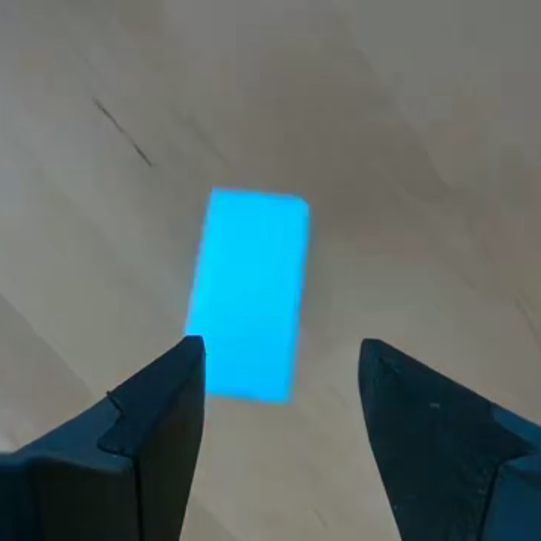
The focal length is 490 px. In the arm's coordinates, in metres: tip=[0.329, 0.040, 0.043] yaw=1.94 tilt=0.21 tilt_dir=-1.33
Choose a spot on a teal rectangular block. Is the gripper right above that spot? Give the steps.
Teal rectangular block: at (248, 293)
Going straight down, the gripper lands at: (295, 322)
Gap right in the image ≈ -0.014 m
Gap up in the image ≈ 0.006 m
Image right, in the arm's axes = (cos(yaw), sin(yaw)) = (cos(1.94), sin(1.94)) = (-0.361, 0.933)
Image up, in the arm's axes = (-sin(yaw), cos(yaw)) = (-0.933, -0.361)
Move = gap right · image right + gap up · image up = -0.014 · (-0.361, 0.933) + 0.006 · (-0.933, -0.361) = (-0.001, -0.015) m
Goal = tip + move = (0.329, 0.040) + (-0.001, -0.015) = (0.328, 0.025) m
Distance to move = √((-0.001)² + (-0.015)²) = 0.015 m
Lined up (within 0.02 m)? 0.015 < 0.02, so yes
